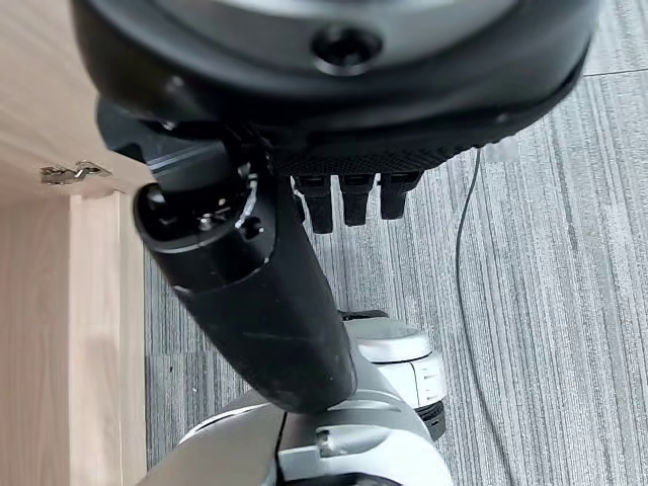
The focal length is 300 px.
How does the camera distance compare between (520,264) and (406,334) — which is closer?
(406,334)

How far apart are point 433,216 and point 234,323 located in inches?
23.25

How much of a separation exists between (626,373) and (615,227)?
0.264m

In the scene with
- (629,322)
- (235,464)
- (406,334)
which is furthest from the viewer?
(629,322)

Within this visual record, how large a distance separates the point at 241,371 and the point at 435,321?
1.852ft

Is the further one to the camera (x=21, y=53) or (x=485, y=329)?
(x=485, y=329)

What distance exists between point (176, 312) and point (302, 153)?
0.672m

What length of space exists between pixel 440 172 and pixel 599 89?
1.137ft

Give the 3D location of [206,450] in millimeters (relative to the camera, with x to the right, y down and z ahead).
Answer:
(-45, 76, 117)

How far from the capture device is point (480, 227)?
588 millimetres

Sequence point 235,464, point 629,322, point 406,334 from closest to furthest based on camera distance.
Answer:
point 235,464 → point 406,334 → point 629,322

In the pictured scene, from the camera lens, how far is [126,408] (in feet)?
1.865

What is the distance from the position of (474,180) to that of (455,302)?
24.1 centimetres

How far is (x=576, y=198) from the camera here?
57.2cm

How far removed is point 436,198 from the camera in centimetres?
60.3

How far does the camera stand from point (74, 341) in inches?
22.49

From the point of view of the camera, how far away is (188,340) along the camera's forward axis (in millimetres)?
629

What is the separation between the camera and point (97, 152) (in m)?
0.471

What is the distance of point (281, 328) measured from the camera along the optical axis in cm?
7.0

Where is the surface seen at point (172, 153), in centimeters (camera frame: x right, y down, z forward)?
(-2.6, -1.7, 5.2)

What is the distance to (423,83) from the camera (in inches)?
1.67

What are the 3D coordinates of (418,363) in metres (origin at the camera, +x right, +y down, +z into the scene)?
(0.080, 0.094, 0.255)

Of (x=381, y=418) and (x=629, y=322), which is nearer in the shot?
(x=381, y=418)
